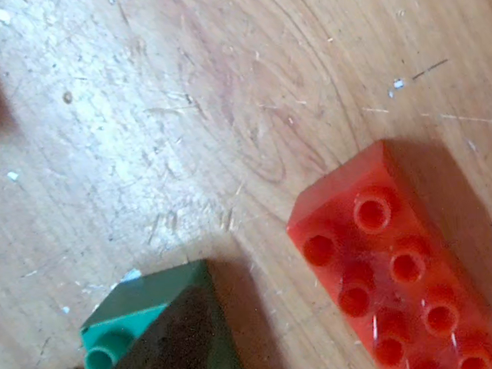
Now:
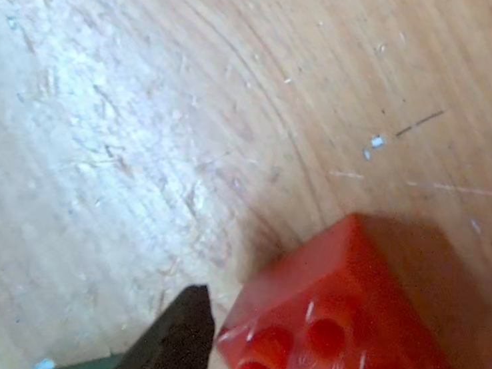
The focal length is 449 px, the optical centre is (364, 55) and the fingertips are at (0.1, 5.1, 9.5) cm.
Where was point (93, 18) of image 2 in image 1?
out of view
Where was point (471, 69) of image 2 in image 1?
[468, 27]
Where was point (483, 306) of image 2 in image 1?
[478, 205]
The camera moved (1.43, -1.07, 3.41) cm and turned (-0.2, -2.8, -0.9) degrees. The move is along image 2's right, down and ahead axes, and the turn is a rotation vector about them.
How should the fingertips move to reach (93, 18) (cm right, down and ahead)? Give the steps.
Same point in image 1: out of view, so can't triangulate
Depth by eye ≈ 10.8 cm
Right of the camera = (x - centre x) * depth / focal length = (93 - 364) * 10.8 / 449 = -6.5 cm
Down from the camera = (y - centre y) * depth / focal length = (18 - 55) * 10.8 / 449 = -0.9 cm
From the fingertips = (right, down, depth) - fingertips = (-6.5, -0.9, 10.8) - (0.1, 5.1, 9.5) = (-6.6, -6.0, 1.3) cm
Would closing now pinch that exact spot? no
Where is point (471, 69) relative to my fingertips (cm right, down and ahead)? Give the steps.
Same point in image 1: (468, 27)
Lens distortion: small
With the camera's turn undone = (468, 27) rotated by (0.2, 2.8, 0.9) degrees = (492, 27)
Disparity in y = 27 - 69 = -42 px
Pixels from centre = 27 - 55 = -28 px
Depth = (focal length * move down - pixels from centre * move ahead) / disparity = (449 * (-1.07) - (-28) * 3.41) / (-42) = (-480.43 - (-95.48)) / (-42) = -384.95 / (-42) = 9.2 cm
Right of the camera = (x - centre x) * depth / focal length = (471 - 364) * 9.2 / 449 = 2.2 cm
Down from the camera = (y - centre y) * depth / focal length = (69 - 55) * 9.2 / 449 = 0.3 cm
From the fingertips = (right, down, depth) - fingertips = (2.2, 0.3, 9.2) - (0.1, 5.1, 9.5) = (2.1, -4.8, -0.3) cm
Would closing now pinch that exact spot? no
